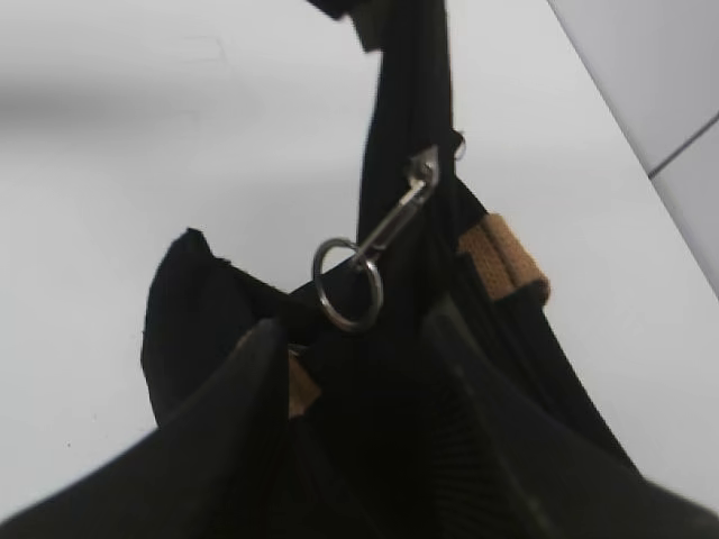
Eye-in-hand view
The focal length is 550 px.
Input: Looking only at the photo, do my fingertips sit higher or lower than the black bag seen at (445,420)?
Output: Higher.
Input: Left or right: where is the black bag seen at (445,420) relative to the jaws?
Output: Right.
